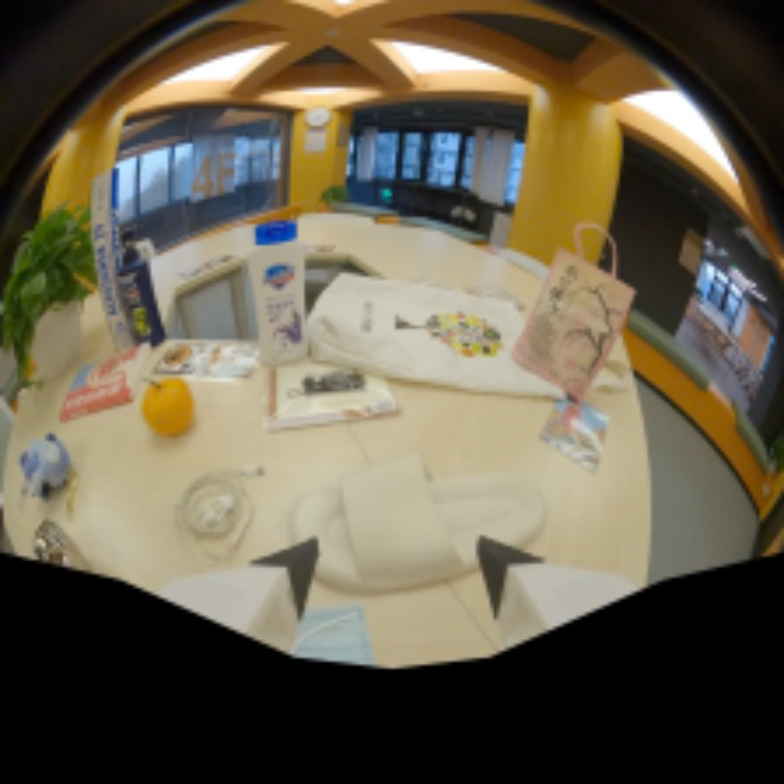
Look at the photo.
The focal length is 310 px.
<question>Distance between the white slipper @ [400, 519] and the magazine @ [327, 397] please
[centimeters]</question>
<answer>Around 19.7 cm.</answer>
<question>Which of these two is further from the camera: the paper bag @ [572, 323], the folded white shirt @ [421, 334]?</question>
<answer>The folded white shirt.</answer>
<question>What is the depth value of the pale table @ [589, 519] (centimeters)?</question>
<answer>Around 27.7 cm.</answer>
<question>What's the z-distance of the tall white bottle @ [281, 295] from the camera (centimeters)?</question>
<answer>Around 36.2 cm.</answer>
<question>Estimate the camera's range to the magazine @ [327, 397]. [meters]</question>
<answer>Around 0.379 m.</answer>
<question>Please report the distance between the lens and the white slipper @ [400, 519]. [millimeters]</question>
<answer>Around 231 mm.</answer>
